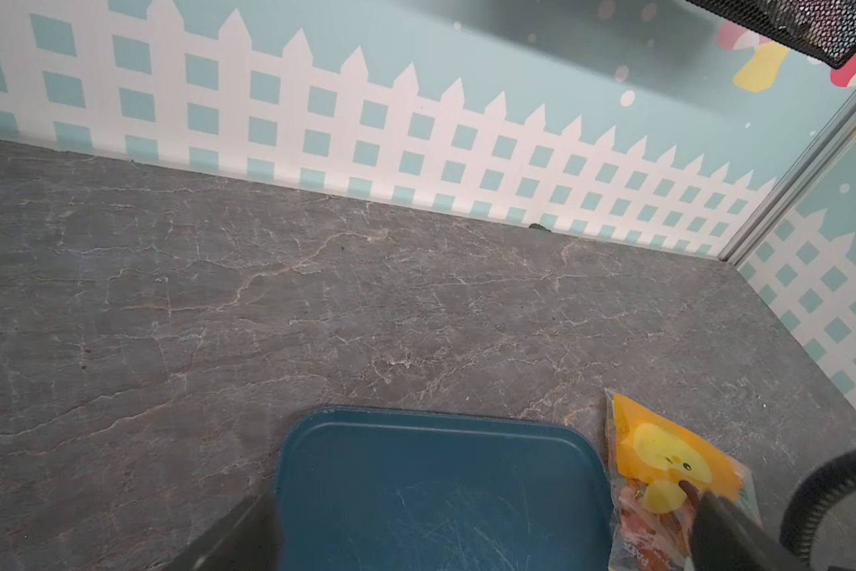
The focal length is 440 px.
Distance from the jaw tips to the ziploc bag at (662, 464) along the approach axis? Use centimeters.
22.5
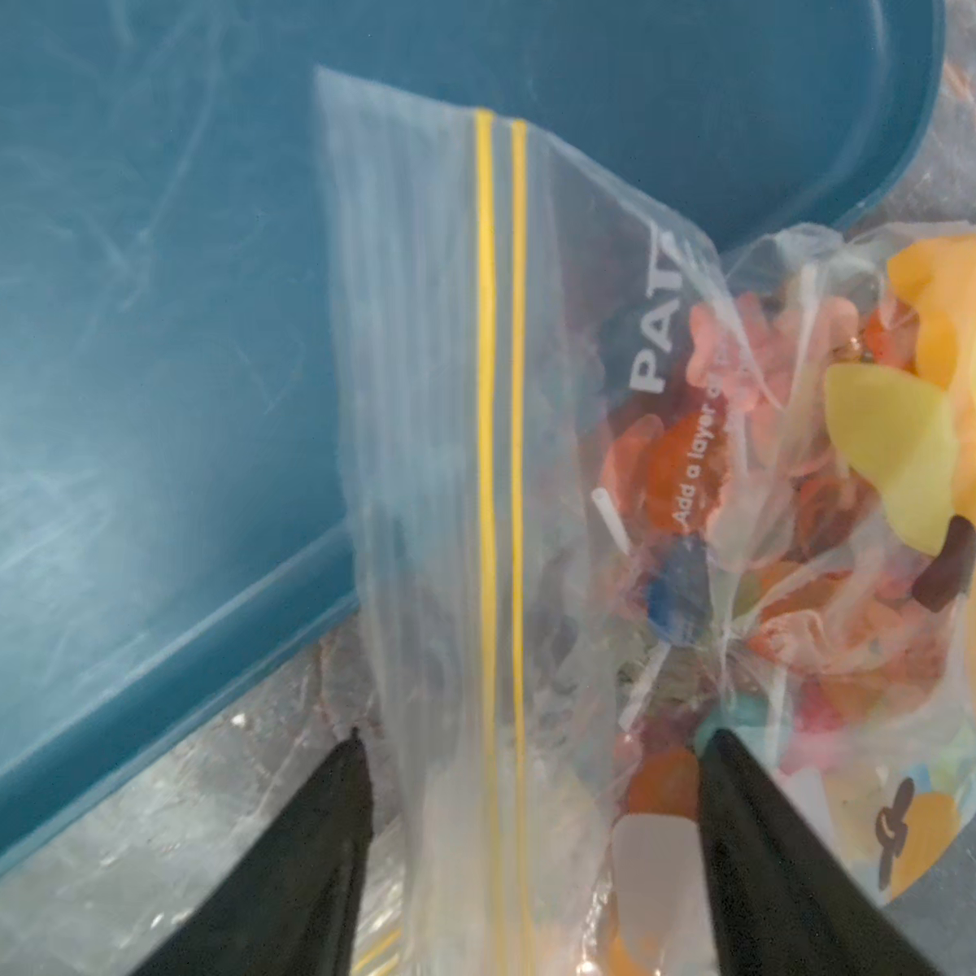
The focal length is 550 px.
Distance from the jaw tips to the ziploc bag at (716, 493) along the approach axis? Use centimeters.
2.3
